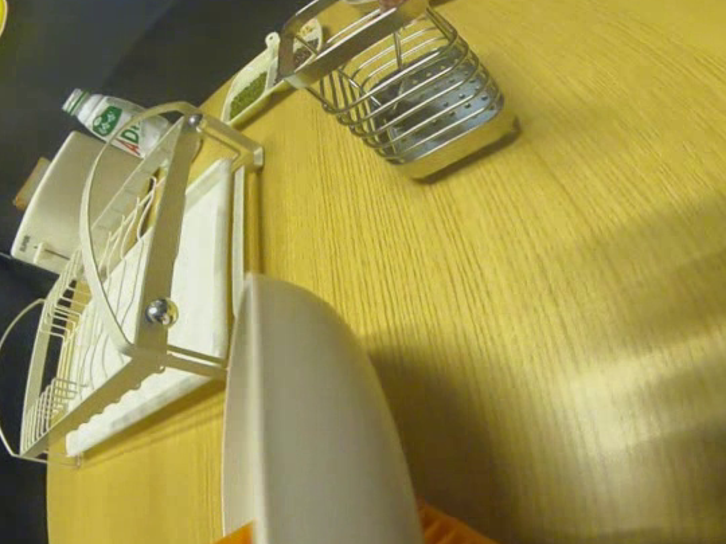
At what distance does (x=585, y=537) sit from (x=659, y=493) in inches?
1.20

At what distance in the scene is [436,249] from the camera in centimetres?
20.2

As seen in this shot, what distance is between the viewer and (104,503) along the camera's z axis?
331 mm

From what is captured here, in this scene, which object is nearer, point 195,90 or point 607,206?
point 607,206

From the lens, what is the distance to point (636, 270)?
13.7 cm

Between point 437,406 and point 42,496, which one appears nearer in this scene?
point 437,406

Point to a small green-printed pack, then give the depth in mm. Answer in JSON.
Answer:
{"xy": [250, 87], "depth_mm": 464}

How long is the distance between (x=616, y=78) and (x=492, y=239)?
12.3 cm

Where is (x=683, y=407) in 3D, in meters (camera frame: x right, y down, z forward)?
(0.104, 0.045, 0.107)

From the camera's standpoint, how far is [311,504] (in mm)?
69

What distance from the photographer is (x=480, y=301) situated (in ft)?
0.57

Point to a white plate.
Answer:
(319, 501)

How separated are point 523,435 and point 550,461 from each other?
15mm

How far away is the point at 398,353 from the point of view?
0.19 m

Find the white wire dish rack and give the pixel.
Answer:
(144,280)

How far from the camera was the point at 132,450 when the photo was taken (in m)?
0.32

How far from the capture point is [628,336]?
0.13 meters

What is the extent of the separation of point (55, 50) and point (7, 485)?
1009mm

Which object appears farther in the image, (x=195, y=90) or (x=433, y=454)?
(x=195, y=90)

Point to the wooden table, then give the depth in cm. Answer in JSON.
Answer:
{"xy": [689, 233], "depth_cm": 12.8}

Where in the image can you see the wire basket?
(413, 92)

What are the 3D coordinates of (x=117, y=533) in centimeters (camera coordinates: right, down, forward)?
(-23.0, 26.9, 29.1)

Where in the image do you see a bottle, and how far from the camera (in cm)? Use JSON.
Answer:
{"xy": [104, 116], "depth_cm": 43.3}
